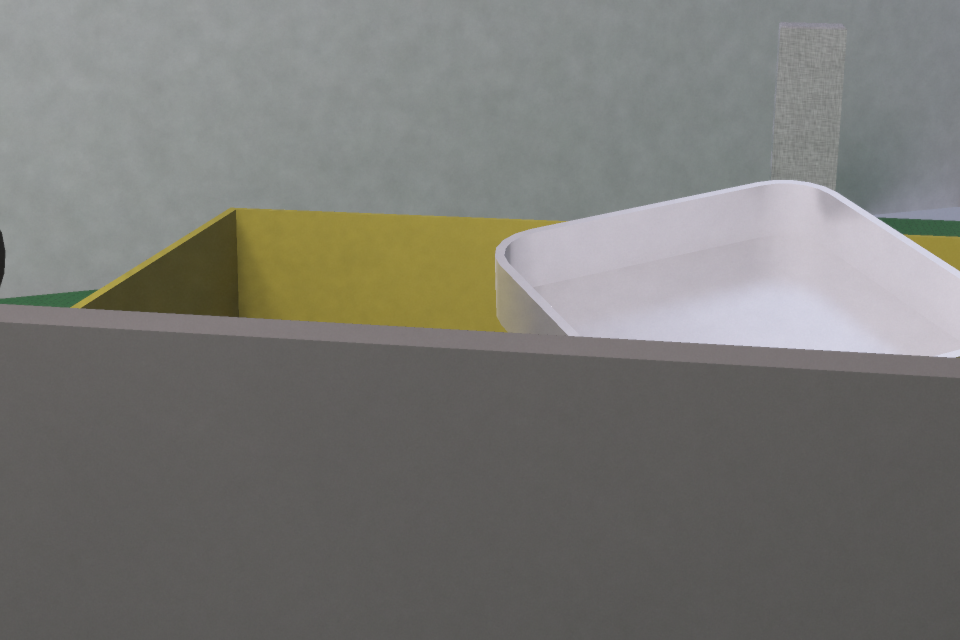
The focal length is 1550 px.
Depth comparison between the surface at (407, 259) and the surface at (483, 361): which is farther?
The surface at (407, 259).
Tell which is farther away: the surface at (342, 207) or the surface at (318, 264).
The surface at (342, 207).
Estimate the distance from the camera to the surface at (347, 241).
About 1105 mm.
What's the distance from my viewpoint to the surface at (426, 296)?
About 1107 mm.
How far from the surface at (483, 361) is the surface at (407, 259)?
About 671 mm.
